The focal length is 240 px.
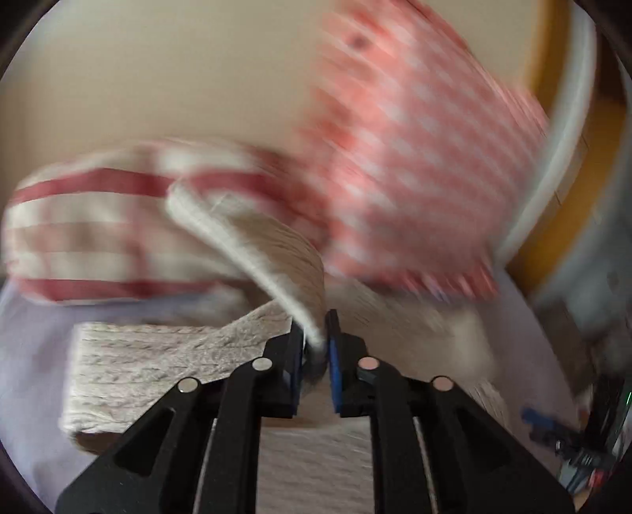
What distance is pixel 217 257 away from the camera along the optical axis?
0.722 feet

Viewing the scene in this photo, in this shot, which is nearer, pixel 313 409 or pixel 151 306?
pixel 313 409

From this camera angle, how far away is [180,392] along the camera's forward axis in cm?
6.3

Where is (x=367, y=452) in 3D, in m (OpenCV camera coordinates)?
(0.051, 0.190, 0.179)

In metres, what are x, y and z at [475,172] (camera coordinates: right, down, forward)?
(0.208, -0.112, 0.251)

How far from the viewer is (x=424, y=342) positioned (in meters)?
0.294

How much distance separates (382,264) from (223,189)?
0.207 m

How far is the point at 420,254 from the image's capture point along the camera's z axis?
0.310 meters

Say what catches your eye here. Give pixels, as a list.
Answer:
- sweater (252, 245)
- red-and-white striped pillow (91, 237)

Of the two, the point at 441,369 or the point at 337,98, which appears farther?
the point at 441,369

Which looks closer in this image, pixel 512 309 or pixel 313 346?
pixel 313 346

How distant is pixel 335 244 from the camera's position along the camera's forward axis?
285mm

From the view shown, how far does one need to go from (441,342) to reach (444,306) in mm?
86

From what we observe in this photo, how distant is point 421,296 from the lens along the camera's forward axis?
1.197 feet

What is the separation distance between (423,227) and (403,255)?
0.146ft

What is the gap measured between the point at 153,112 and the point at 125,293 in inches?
9.33

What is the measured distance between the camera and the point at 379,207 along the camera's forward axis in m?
0.263

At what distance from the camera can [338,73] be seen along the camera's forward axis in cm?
22.0
